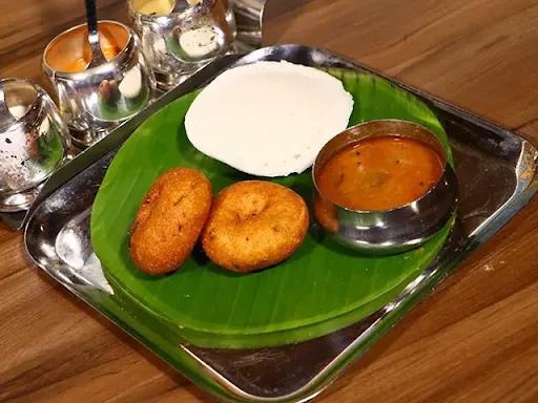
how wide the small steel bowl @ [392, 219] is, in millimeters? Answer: 92
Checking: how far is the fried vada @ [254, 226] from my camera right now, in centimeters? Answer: 73
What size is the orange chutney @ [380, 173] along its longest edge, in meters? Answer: 0.08
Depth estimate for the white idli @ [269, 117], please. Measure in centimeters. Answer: 82
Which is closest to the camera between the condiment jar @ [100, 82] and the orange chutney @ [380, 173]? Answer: orange chutney
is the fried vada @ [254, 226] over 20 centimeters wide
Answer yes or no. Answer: no
